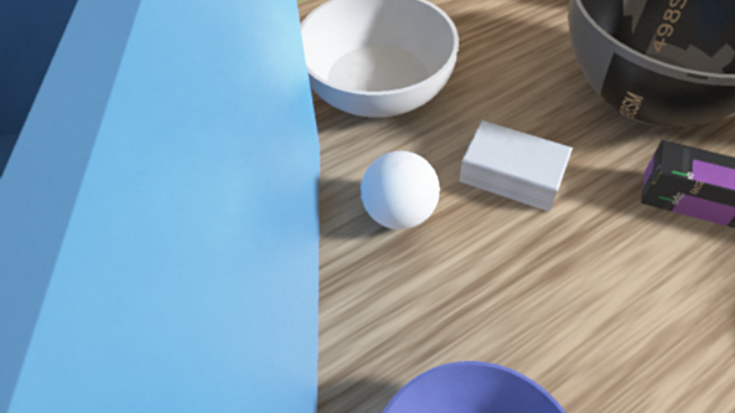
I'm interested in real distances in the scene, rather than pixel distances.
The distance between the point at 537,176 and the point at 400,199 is 76 millimeters.
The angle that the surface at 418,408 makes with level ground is 49 deg.
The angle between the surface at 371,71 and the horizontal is 0 deg.
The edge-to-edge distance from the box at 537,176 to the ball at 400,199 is 19 millimeters.
